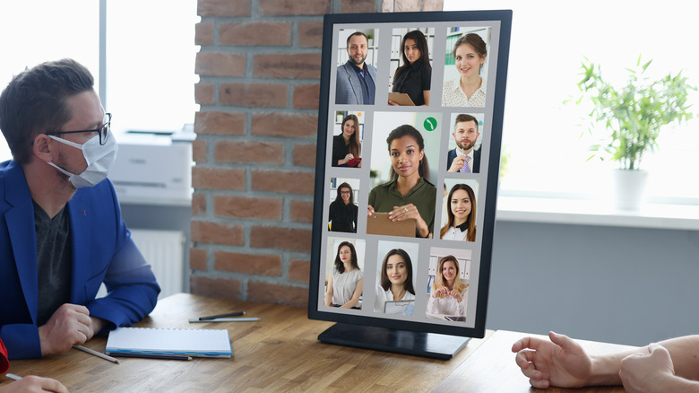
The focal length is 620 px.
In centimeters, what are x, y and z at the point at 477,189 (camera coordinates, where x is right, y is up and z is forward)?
(26, 1, 127)

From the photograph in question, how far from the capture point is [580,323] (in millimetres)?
2492

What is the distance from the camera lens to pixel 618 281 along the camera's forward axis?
2.44 metres

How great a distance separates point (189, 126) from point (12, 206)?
164 cm

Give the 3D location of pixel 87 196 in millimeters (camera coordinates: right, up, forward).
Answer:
(-640, 1, 1505)

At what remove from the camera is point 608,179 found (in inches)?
97.7

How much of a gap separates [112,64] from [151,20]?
31 centimetres

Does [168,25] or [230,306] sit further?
[168,25]

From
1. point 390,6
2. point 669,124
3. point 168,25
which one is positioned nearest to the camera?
point 390,6

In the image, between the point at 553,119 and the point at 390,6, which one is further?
the point at 553,119

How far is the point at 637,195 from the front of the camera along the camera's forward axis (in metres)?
2.39

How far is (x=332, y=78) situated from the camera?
136 cm

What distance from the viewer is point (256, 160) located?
67.2 inches

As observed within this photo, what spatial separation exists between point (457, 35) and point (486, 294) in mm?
535

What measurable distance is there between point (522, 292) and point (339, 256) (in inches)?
55.6

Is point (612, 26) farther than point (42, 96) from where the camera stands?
Yes

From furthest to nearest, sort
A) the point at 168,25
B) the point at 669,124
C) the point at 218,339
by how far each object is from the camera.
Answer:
the point at 168,25 → the point at 669,124 → the point at 218,339

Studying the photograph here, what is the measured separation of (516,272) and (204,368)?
1.69 m

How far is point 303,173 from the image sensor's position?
1674 millimetres

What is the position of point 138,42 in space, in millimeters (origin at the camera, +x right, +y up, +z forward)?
(-1049, 764, 3064)

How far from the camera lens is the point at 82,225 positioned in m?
1.46

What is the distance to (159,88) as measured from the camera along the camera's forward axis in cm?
305

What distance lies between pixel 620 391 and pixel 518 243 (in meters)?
1.44
